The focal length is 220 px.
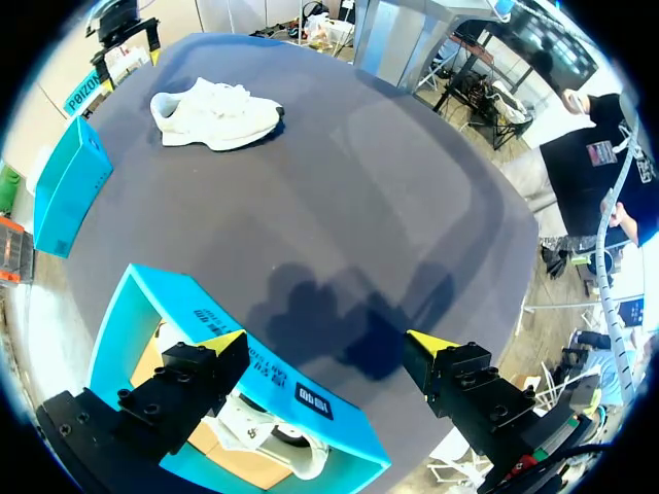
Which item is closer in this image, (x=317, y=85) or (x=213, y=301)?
(x=213, y=301)

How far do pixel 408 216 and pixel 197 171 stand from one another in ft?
1.312

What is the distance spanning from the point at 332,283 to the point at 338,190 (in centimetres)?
15.4

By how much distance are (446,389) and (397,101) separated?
22.54 inches

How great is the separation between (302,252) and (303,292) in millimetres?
61

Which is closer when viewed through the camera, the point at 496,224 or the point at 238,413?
the point at 238,413

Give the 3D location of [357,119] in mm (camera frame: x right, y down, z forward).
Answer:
(63, -278, 395)

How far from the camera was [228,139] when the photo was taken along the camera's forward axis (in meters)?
0.328

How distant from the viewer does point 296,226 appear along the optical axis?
33.8cm

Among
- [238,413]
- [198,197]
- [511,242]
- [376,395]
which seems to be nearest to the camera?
[238,413]

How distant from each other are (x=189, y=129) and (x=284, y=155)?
8.14 inches

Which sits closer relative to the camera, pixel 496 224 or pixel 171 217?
pixel 171 217

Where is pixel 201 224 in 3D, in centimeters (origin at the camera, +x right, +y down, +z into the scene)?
(-21.3, -4.6, 32.2)

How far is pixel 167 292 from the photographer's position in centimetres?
19.5

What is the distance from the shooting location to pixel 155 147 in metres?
0.341

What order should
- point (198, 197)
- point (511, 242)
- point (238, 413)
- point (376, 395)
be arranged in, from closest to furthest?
point (238, 413)
point (376, 395)
point (198, 197)
point (511, 242)

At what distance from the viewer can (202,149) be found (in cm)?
34.9

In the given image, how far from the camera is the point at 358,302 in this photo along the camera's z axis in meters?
0.325

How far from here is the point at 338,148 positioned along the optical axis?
14.73 inches

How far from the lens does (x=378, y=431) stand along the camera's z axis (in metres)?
0.281

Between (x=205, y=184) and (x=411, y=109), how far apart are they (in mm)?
491

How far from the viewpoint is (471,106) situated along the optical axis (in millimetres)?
1545

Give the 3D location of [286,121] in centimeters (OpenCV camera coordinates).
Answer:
(-8.2, -26.2, 37.7)
